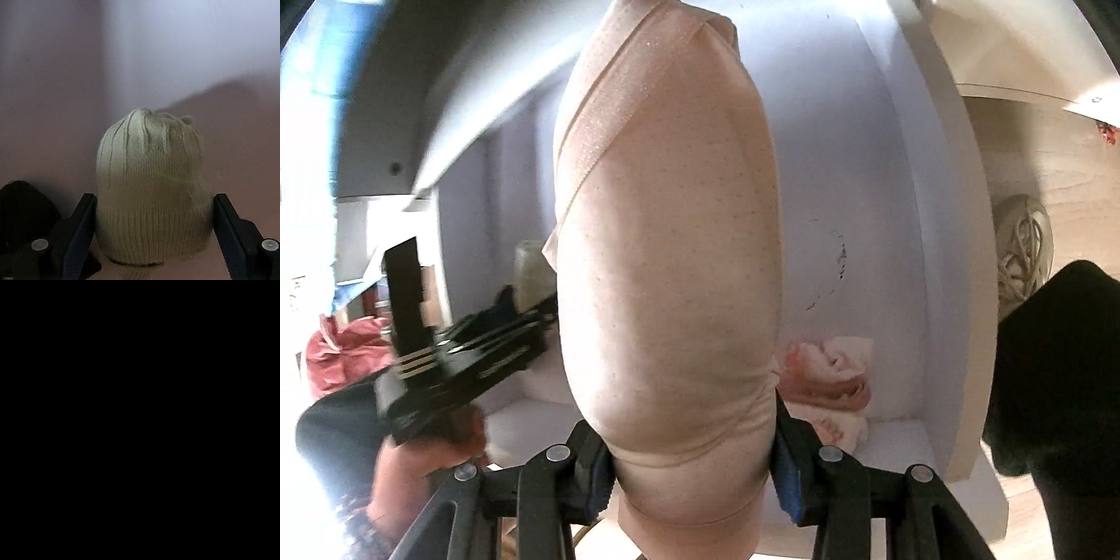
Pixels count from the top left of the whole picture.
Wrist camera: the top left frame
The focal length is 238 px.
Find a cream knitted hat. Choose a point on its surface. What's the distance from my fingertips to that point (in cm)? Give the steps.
Where the fingertips would meet: at (154, 197), depth ≈ 13.1 cm
Cream knitted hat: at (152, 186), depth ≈ 8.7 cm
Ahead = object depth - fingertip depth = 8.7 - 13.1 = -4.4 cm
Right of the fingertips ≈ -0.1 cm
Down from the fingertips ≈ -1.6 cm
Distance = sqrt(ahead^2 + right^2 + down^2) = sqrt((-4.4)^2 + (-0.1)^2 + (-1.6)^2) = 4.7 cm
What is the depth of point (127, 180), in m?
0.088
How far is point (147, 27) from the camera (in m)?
0.145
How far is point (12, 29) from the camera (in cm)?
13.3
